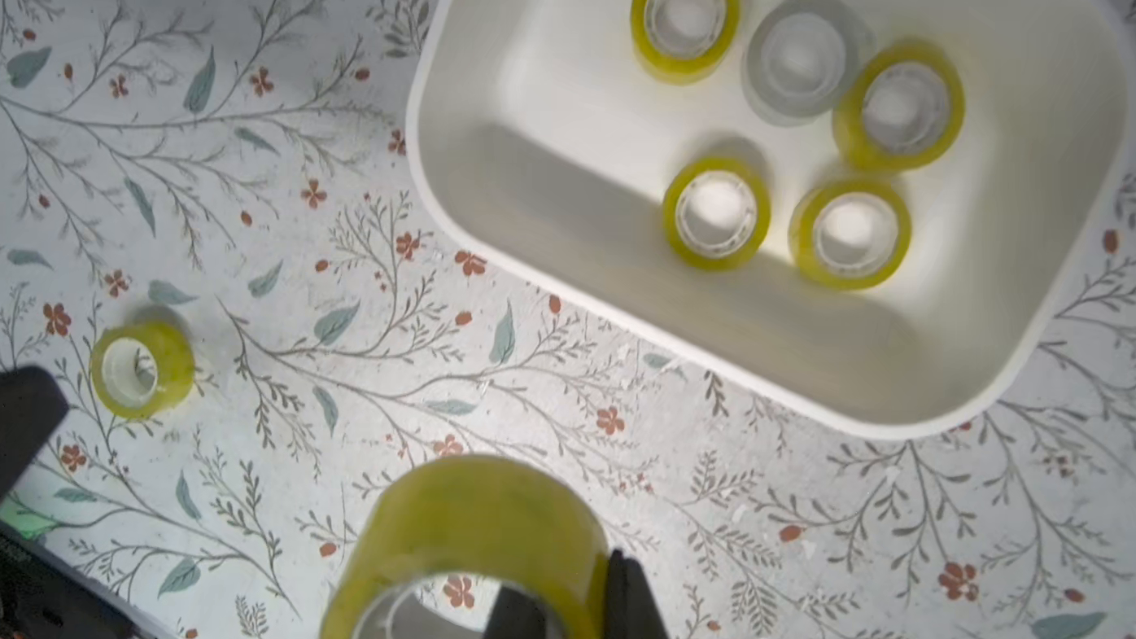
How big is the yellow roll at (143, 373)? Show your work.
Actual size ≈ 4.6 cm
Edges: (131, 326), (153, 413)
Size in pixels = √((153 − 131)² + (413 − 326)²) = 90 px
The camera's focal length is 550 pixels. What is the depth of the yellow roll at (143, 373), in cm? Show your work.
Distance from the camera = focal length × actual size / size in pixels = 550 × 4.6 / 90 = 28.1 cm
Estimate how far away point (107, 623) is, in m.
0.321
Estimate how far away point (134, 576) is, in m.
0.326
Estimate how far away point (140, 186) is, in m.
0.307
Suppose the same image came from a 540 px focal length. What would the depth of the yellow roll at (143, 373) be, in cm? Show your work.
Distance from the camera = focal length × actual size / size in pixels = 540 × 4.6 / 90 = 27.6 cm
